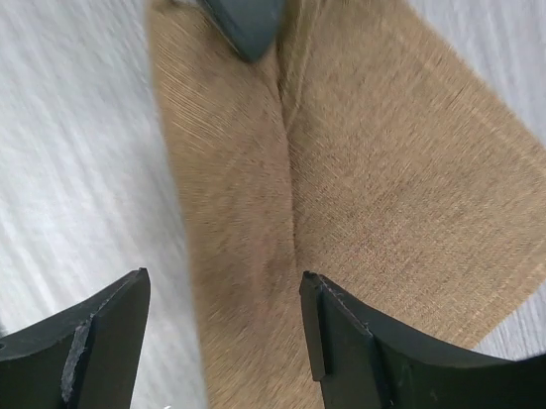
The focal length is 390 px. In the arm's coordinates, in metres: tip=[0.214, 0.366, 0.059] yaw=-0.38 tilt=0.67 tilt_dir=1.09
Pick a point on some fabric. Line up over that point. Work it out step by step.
Fabric: at (352, 157)
Spot straight below the gripper: (220, 255)
Error right in the picture ≈ 0.064 m
Error up in the picture ≈ 0.048 m
Picture right, in the arm's axes = (cos(yaw), sin(yaw)) = (cos(-0.38), sin(-0.38)) = (0.929, -0.371)
Picture up, in the arm's axes = (-sin(yaw), cos(yaw)) = (0.371, 0.929)
Move = error right × picture right + error up × picture up = 0.064 × (0.929, -0.371) + 0.048 × (0.371, 0.929) = (0.077, 0.021) m
Goal = tip + move = (0.214, 0.366) + (0.077, 0.021) = (0.291, 0.387) m
Distance to move = √(0.077² + 0.021²) = 0.080 m
Lined up already (within 0.02 m)? 0.080 ≥ 0.02, so no
